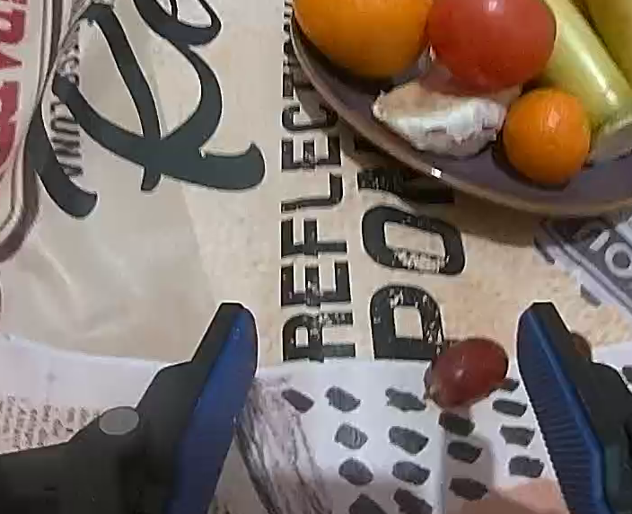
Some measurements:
Estimate depth: the spot at pixel 292,172.
20.8 centimetres

So which is further, the spot at pixel 269,434 or the spot at pixel 283,243?
The spot at pixel 283,243

Find the depth of the spot at pixel 455,505.
15.2 centimetres

Does the spot at pixel 509,108 lie beyond 50 centimetres of the camera?
Nope

